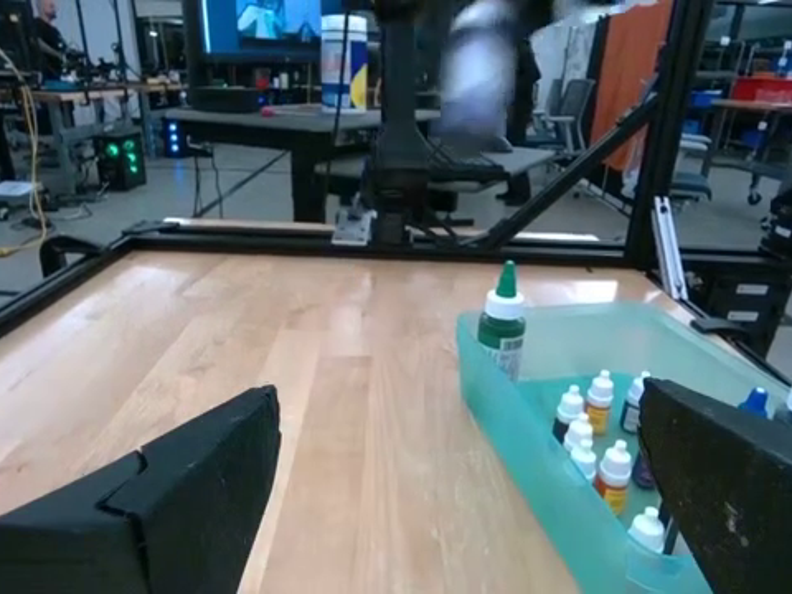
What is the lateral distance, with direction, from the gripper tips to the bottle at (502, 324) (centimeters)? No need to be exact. Right 6 cm.
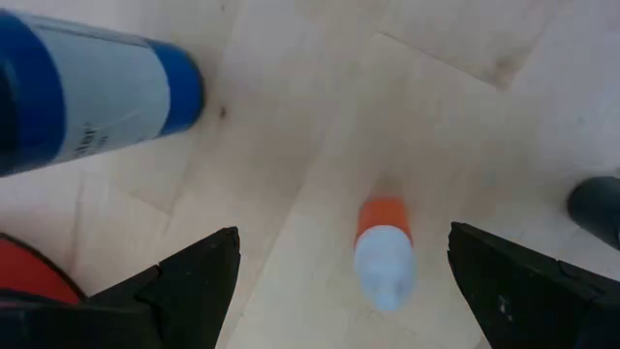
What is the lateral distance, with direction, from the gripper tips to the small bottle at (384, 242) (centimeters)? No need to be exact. Right 1 cm.
